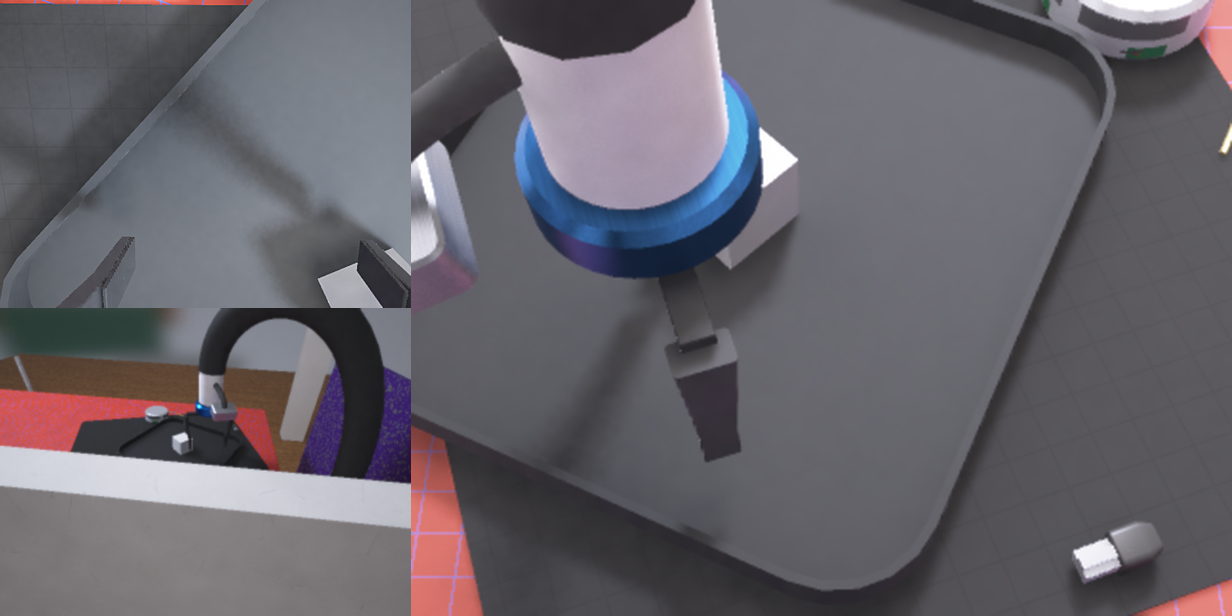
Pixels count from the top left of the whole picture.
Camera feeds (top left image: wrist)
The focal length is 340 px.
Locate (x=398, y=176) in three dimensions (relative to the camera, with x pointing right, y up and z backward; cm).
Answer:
(9.6, -1.1, -16.1)

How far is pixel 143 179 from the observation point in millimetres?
168

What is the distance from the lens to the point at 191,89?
156 mm

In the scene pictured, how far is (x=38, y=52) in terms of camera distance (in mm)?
159

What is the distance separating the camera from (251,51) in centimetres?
15.1

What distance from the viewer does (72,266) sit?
0.181m

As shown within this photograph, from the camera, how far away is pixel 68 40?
157 millimetres

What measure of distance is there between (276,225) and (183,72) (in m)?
0.089

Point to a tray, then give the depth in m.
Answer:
(300, 163), 0.162 m

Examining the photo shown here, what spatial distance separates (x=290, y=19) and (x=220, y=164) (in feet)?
0.242

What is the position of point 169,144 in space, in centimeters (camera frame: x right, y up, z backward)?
(-1.7, 0.4, -16.3)

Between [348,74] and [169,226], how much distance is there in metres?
0.113

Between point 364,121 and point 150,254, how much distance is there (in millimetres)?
126

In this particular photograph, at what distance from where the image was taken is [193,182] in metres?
0.167

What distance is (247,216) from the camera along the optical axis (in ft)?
0.557
